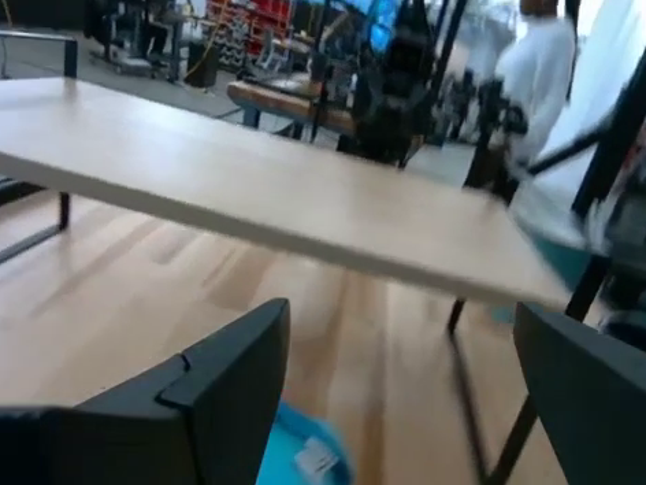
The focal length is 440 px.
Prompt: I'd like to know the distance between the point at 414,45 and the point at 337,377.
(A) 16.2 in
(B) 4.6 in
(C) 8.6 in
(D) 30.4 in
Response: A

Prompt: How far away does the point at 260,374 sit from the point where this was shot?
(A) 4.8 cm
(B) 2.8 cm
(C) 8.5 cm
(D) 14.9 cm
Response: C

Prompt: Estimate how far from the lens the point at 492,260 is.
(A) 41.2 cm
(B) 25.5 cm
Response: B

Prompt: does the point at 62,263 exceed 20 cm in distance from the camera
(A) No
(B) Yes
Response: B

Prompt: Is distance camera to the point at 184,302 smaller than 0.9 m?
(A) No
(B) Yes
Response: B

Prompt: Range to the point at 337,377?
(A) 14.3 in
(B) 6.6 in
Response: A

